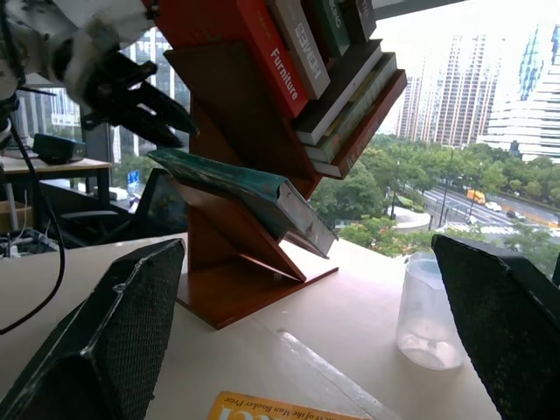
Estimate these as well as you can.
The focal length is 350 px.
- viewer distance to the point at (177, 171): 17in
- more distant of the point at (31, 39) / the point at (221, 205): The point at (221, 205)
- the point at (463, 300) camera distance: 3in
